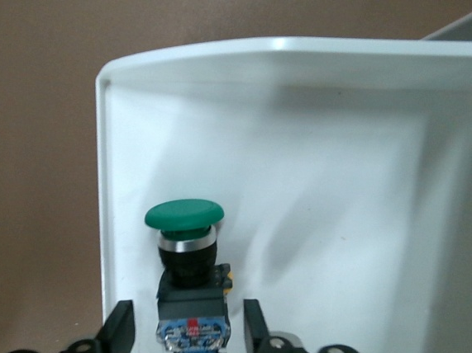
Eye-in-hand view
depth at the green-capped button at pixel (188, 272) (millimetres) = 134
